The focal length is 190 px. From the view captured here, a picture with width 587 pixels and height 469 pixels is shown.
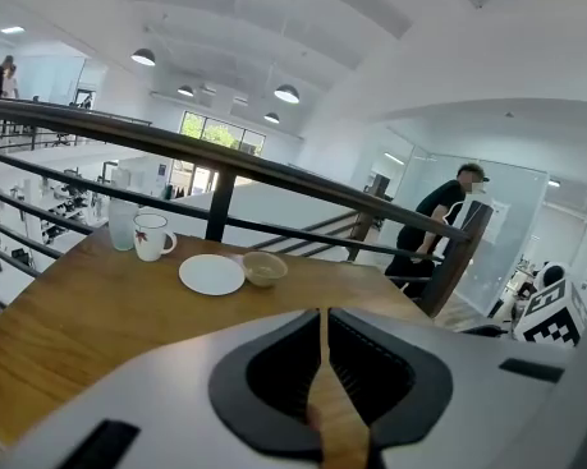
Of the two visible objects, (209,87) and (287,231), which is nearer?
(287,231)

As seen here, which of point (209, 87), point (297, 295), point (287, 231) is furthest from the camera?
point (209, 87)

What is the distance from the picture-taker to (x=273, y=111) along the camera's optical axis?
488.5cm

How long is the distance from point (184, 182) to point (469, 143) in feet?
21.046

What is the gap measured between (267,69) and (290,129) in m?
1.774

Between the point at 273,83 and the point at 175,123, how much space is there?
2.801 m

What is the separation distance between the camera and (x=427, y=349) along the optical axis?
0.187 feet

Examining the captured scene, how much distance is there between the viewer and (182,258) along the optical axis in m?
0.474

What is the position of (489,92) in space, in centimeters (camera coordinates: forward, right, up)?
(87.1, 160.3, 119.8)

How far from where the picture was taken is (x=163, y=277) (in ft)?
1.283

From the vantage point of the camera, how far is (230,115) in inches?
186.32

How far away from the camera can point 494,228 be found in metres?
2.294

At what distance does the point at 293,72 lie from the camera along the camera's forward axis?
350.9 centimetres

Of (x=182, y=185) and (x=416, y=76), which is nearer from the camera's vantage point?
(x=416, y=76)

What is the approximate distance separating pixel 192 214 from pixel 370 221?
242.5 centimetres

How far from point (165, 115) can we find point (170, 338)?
20.226ft

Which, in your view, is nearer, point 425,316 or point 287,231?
point 425,316

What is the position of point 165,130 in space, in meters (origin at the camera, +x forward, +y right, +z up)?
(0.496, -0.393, 0.299)

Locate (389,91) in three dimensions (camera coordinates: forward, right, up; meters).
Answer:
(2.125, 1.310, 2.058)

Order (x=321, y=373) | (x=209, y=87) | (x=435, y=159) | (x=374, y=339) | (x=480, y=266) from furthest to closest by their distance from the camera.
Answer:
(x=209, y=87) > (x=435, y=159) > (x=480, y=266) > (x=321, y=373) > (x=374, y=339)

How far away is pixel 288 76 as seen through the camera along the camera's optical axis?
3.672 metres

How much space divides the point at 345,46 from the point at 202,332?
4268 millimetres

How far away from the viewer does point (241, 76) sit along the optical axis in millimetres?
3904
